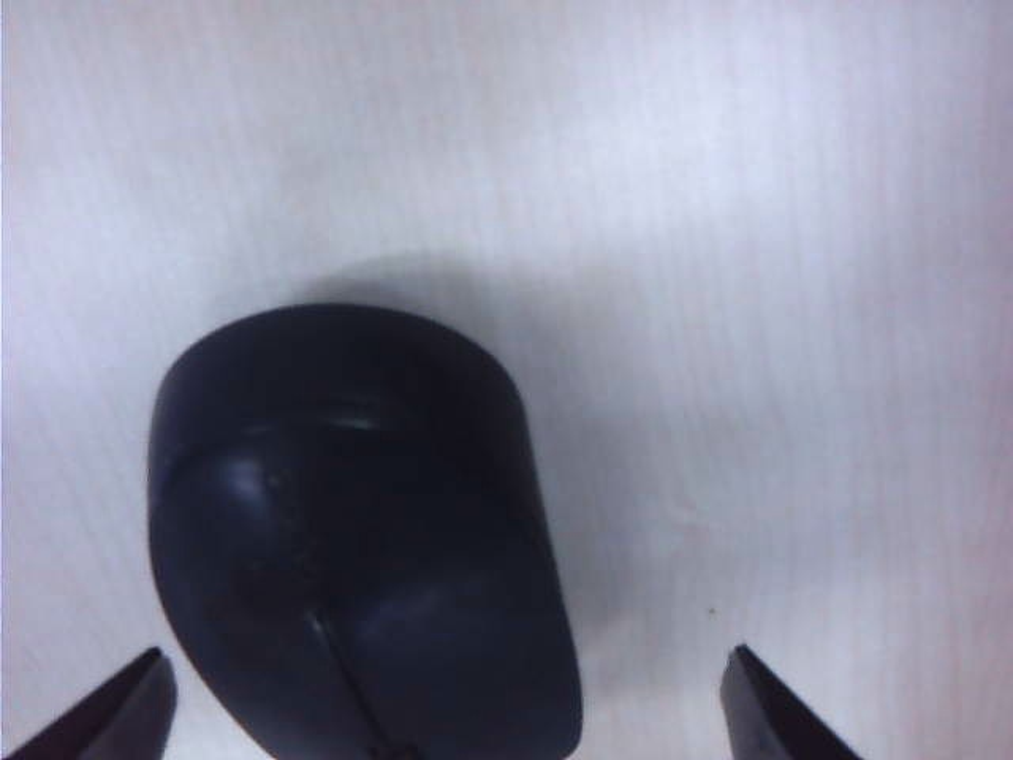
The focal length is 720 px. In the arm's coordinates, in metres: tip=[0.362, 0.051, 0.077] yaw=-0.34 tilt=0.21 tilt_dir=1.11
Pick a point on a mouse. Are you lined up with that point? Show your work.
Mouse: at (356, 532)
Spot straight below the gripper: (453, 613)
Error right in the picture ~ -0.014 m
Error up in the picture ~ 0.014 m
Picture right, in the arm's axes = (cos(yaw), sin(yaw)) = (cos(-0.34), sin(-0.34)) = (0.943, -0.333)
Picture up, in the arm's axes = (-sin(yaw), cos(yaw)) = (0.333, 0.943)
Move = error right * picture right + error up * picture up = -0.014 * (0.943, -0.333) + 0.014 * (0.333, 0.943) = (-0.009, 0.018) m
Target = tip + move = (0.362, 0.051) + (-0.009, 0.018) = (0.353, 0.069) m
Length of the move = sqrt((-0.009)**2 + 0.018**2) = 0.02012 m
Lined up (within 0.02 m)? 0.02012 >= 0.02, so no
